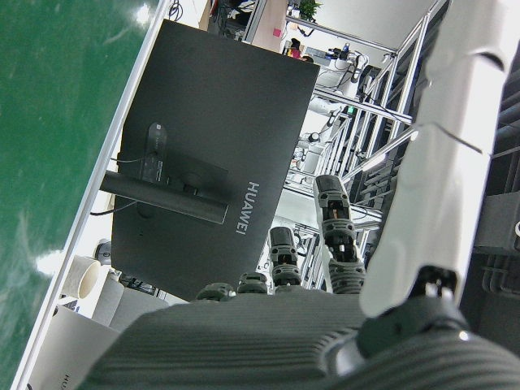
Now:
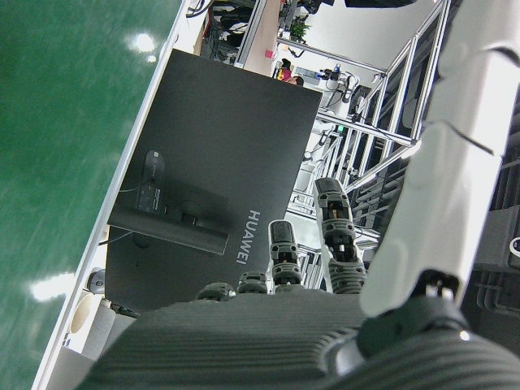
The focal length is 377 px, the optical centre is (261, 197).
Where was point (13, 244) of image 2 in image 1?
[15, 179]
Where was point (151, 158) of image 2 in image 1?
[154, 131]
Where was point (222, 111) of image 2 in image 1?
[222, 84]
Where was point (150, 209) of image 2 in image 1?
[153, 180]
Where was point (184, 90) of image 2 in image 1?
[185, 63]
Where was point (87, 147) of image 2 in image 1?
[81, 100]
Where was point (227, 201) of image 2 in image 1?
[227, 173]
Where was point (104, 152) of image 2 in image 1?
[98, 107]
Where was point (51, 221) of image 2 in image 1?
[50, 165]
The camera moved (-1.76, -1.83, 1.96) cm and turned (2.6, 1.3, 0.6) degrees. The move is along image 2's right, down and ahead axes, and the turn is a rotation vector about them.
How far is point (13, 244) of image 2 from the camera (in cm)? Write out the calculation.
In image 1: (15, 179)
Lens distortion: small
With the camera's turn undone = (15, 179) rotated by (-2.6, -1.3, -0.6) degrees = (3, 199)
Disparity in y = 199 - 244 = -45 px
Pixels from centre = 199 - 197 = 2 px
Depth = (focal length * move down - pixels from centre * move ahead) / disparity = (377 * (-1.83) - 2 * 1.96) / (-45) = (-689.91 - 3.92) / (-45) = -693.83 / (-45) = 15.4 cm
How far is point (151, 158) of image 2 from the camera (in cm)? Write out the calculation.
In image 1: (154, 131)
Lens distortion: small
With the camera's turn undone = (154, 131) rotated by (-2.6, -1.3, -0.6) degrees = (145, 149)
Disparity in y = 149 - 158 = -9 px, too small to triangulate
Estimated depth ≈ 65.8 cm
